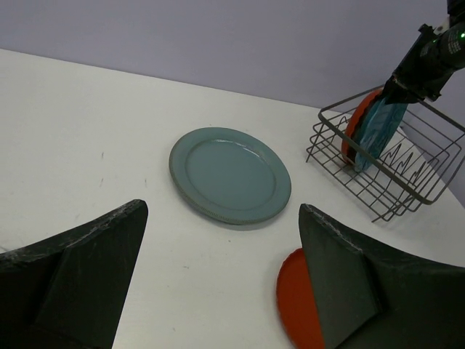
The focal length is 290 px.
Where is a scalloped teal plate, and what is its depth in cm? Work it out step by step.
Pixel: (225, 172)
Endpoints: (172, 147), (286, 204)
Apparent span = √((286 - 172)² + (204 - 147)²) = 127 px
Physical span ≈ 21.5 cm
Distance = focal length · physical span / apparent span = 290 · 21.5 / 127 = 49.1 cm
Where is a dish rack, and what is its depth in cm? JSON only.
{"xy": [422, 159], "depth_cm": 75.2}
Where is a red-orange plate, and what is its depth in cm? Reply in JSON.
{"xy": [294, 292], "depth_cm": 39.4}
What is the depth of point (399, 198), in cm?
61.4
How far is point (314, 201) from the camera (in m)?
0.532
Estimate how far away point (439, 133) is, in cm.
77.8
